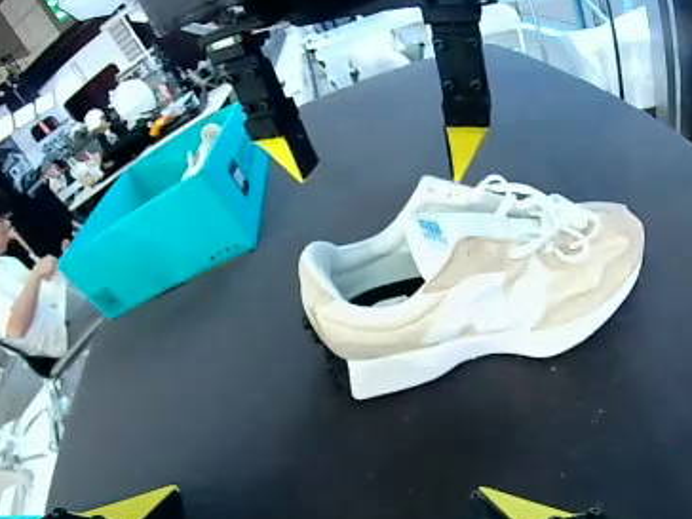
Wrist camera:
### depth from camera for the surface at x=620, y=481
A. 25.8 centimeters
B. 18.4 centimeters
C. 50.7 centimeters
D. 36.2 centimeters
B

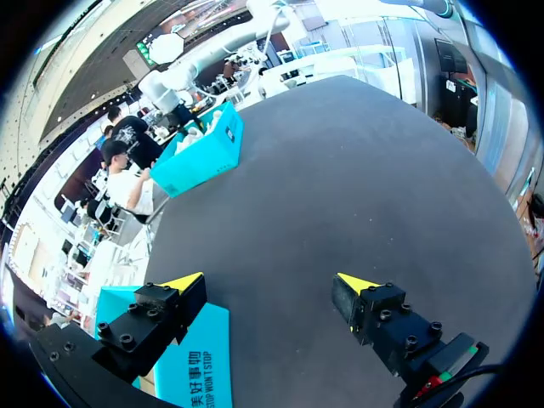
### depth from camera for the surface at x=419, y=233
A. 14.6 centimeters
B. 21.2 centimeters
B

